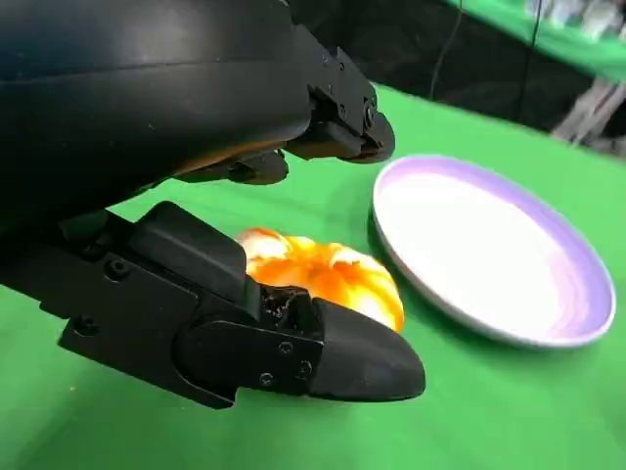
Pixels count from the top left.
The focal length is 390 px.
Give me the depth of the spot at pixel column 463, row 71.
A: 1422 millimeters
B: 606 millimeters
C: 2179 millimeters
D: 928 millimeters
D

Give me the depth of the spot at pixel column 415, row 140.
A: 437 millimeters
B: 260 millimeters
A

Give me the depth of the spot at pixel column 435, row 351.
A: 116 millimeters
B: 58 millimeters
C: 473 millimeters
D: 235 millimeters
D

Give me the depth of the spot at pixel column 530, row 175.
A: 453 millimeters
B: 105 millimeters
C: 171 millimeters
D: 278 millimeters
A

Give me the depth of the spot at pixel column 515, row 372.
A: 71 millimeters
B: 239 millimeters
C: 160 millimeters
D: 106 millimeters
B

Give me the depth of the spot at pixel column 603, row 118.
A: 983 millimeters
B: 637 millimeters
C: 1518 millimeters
A

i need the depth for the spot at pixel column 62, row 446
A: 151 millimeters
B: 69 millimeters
A

